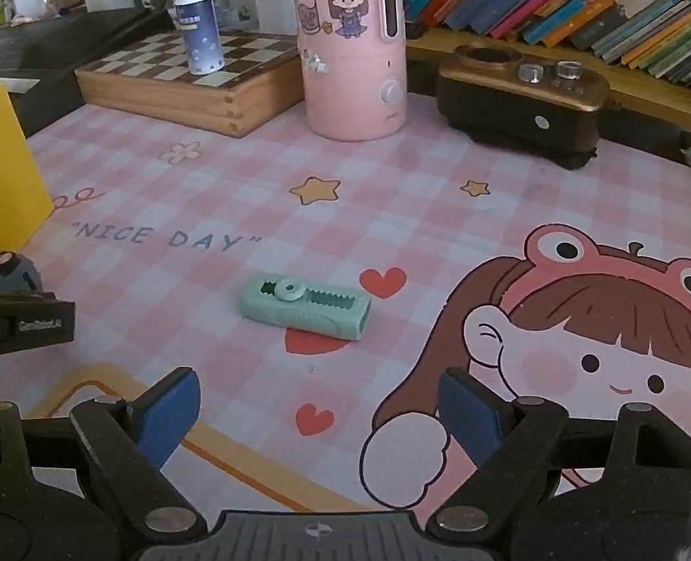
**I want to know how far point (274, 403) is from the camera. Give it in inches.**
8.6

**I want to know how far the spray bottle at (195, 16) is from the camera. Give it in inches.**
14.3

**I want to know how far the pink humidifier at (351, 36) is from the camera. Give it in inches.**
12.7

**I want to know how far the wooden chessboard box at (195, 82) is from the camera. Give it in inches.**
15.4

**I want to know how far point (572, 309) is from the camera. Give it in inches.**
9.6

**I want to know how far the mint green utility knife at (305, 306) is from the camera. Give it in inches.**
9.4

